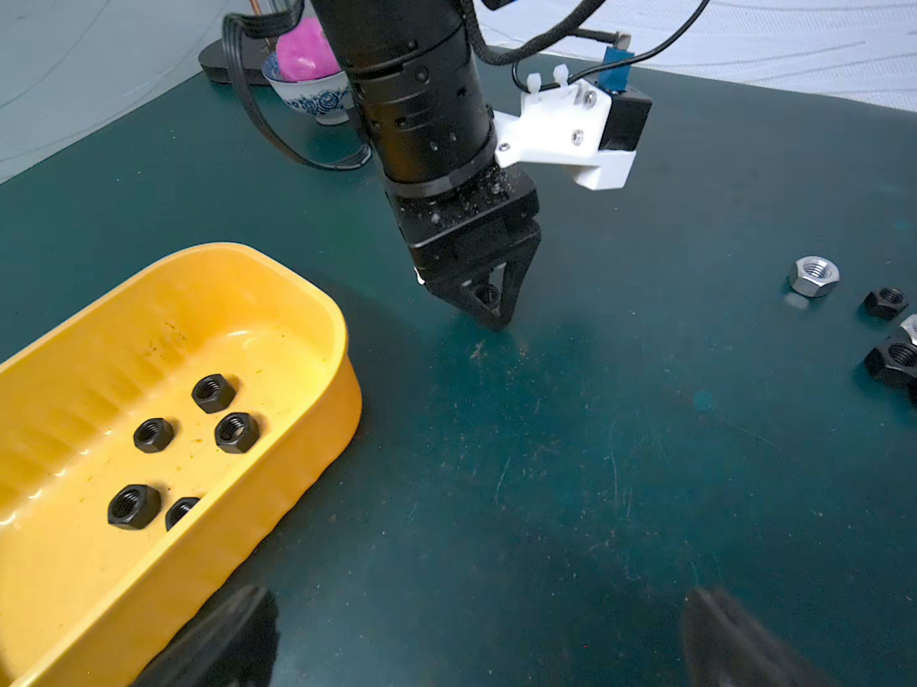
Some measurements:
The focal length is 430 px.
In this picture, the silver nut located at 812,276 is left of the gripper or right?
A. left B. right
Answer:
B
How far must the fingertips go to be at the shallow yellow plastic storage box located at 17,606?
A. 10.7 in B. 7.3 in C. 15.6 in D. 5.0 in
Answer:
A
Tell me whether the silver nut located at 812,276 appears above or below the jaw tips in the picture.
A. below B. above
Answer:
B
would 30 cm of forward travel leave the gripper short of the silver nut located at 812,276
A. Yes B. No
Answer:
B
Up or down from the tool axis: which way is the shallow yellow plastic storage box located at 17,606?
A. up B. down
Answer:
B
